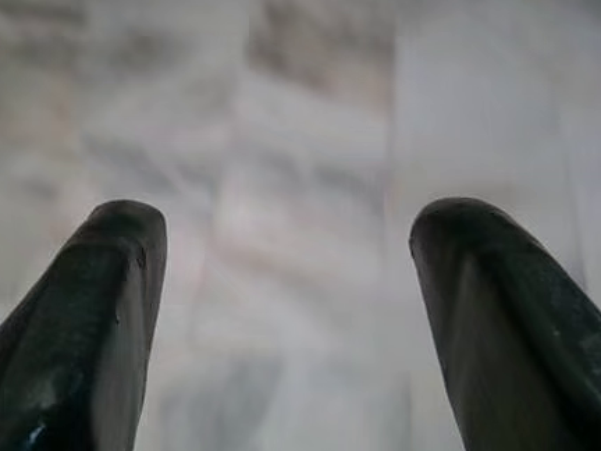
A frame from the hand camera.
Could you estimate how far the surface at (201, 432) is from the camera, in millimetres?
758 millimetres

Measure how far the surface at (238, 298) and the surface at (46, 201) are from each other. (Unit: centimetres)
36 centimetres

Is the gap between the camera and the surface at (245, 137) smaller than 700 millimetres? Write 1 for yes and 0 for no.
0

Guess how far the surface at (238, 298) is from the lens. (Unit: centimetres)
85 centimetres

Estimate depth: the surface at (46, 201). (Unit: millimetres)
885 millimetres

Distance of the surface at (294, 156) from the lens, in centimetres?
99 centimetres

